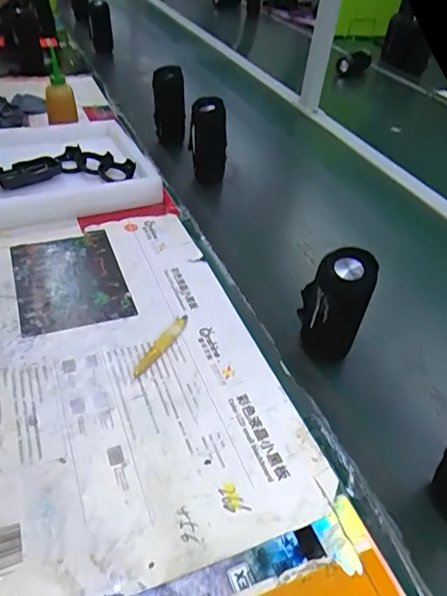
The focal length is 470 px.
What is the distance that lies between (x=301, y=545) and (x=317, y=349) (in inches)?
9.43

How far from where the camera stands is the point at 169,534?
0.421 metres

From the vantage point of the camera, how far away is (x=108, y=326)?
617mm

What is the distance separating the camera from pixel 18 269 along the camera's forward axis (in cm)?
67.9

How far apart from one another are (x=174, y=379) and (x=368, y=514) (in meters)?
0.249

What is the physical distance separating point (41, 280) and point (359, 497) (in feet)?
1.627

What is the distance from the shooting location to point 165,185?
2.834ft

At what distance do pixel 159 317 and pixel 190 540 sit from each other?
287 mm

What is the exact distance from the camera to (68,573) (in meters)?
0.392

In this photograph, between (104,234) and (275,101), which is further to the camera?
(275,101)

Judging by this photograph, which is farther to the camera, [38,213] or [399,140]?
[399,140]

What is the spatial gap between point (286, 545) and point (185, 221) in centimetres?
54.5

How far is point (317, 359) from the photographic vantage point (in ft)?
1.992

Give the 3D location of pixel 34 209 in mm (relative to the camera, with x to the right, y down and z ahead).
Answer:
(-298, -139, 749)

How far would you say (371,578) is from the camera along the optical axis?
40.8 centimetres

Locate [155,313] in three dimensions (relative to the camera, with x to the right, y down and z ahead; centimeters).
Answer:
(-9.1, 2.1, 63.3)

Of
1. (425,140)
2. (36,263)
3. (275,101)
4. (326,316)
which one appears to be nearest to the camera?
(326,316)

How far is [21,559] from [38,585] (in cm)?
2.8

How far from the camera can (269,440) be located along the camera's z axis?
0.506 m

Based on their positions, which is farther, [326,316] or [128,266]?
[128,266]

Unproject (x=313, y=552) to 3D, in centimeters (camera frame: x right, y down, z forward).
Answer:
(8.1, 22.9, 42.6)

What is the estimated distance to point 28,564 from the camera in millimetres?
395

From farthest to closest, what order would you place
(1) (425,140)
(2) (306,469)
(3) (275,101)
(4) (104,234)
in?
(1) (425,140) > (3) (275,101) > (4) (104,234) > (2) (306,469)
